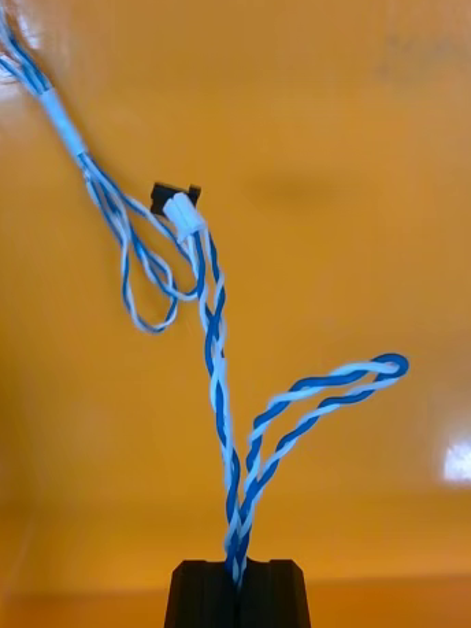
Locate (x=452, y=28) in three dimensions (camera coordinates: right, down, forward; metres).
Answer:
(0.059, -0.077, 0.144)

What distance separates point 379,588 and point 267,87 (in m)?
0.20

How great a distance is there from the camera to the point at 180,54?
147mm

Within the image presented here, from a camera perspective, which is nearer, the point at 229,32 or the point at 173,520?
the point at 229,32

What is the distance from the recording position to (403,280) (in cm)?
17.3

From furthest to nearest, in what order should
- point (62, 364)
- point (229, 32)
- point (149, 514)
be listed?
point (149, 514), point (62, 364), point (229, 32)

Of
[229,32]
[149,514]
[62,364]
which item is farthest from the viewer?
[149,514]

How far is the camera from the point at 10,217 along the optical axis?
164 mm

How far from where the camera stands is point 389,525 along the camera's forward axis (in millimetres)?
216

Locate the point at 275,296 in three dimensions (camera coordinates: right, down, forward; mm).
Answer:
(13, -6, 175)

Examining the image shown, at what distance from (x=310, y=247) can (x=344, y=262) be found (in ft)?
0.04

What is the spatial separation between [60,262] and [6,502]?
10.4 centimetres

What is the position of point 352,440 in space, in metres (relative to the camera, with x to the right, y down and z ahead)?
(0.043, 0.047, 0.198)

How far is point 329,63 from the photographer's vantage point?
14.8 cm

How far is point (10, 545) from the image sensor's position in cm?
21.9

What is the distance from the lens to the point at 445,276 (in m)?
0.17

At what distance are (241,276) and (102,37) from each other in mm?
78

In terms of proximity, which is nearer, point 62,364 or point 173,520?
point 62,364

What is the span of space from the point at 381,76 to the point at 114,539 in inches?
7.61

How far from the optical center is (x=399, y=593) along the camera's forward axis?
0.735 ft

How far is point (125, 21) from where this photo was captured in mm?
143

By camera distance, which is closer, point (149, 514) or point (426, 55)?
point (426, 55)

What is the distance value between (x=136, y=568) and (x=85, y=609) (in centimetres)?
2.8
